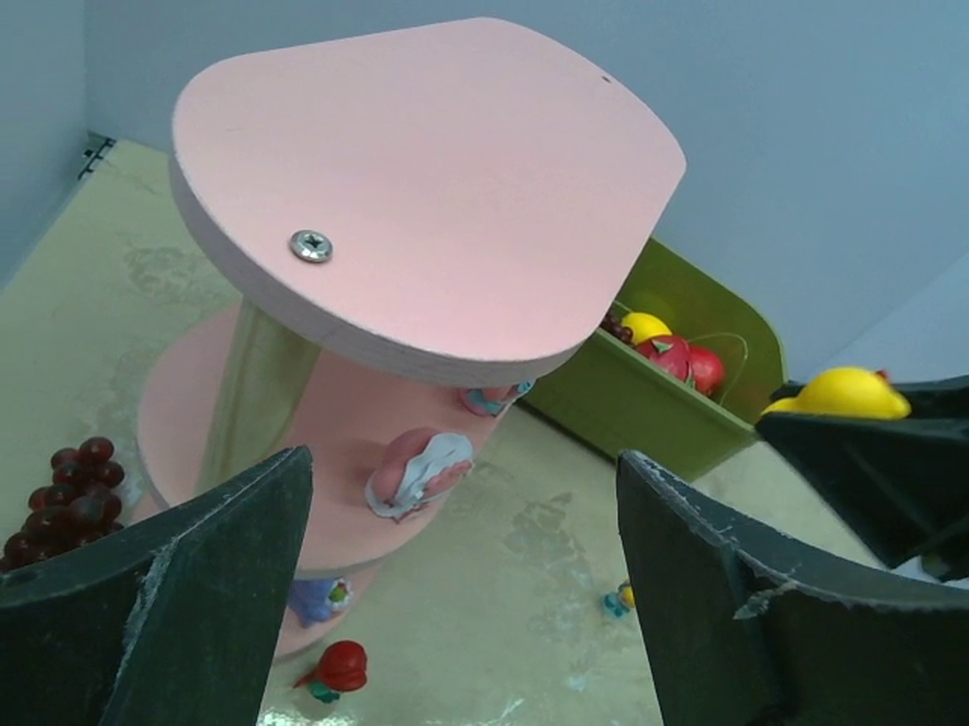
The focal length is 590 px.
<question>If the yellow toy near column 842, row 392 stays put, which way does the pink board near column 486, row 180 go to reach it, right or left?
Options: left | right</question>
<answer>right</answer>
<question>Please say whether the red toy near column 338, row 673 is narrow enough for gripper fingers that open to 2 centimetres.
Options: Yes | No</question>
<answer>No</answer>
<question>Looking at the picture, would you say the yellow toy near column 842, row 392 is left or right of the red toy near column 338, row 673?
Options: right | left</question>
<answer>right</answer>
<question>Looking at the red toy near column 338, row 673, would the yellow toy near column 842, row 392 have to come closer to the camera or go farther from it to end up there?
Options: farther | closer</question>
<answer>farther</answer>
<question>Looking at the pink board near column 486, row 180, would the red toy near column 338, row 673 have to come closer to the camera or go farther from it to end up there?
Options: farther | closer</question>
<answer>closer</answer>
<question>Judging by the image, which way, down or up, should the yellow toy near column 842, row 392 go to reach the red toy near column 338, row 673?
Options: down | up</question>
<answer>down</answer>
